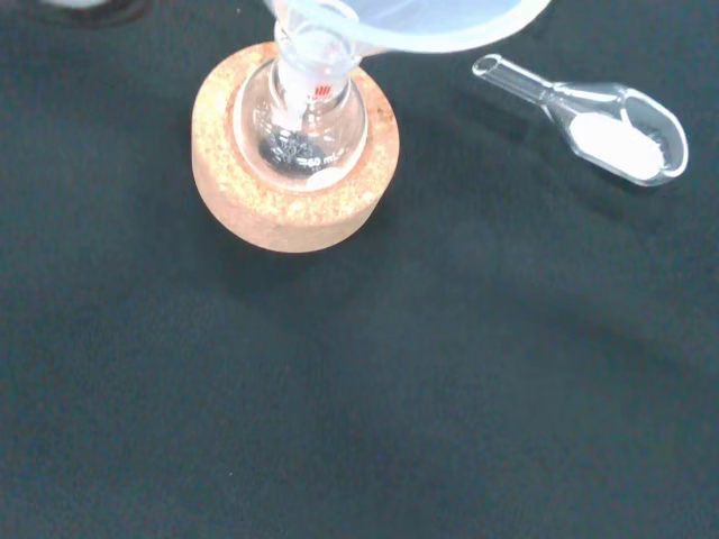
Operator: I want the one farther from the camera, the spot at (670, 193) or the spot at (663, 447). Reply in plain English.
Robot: The spot at (670, 193) is deeper.
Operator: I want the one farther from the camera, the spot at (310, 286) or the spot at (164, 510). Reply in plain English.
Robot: The spot at (310, 286) is deeper.
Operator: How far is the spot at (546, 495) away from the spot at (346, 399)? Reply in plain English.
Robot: That's roughly 8.6 cm.
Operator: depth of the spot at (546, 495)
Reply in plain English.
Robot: Roughly 26.7 cm.
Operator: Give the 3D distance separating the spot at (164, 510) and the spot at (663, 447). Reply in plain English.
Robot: It's about 19.8 cm.
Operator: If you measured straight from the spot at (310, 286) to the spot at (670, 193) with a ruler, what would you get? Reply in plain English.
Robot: I get 18.2 cm.
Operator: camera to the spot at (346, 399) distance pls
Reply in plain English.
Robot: Close to 26.1 cm.
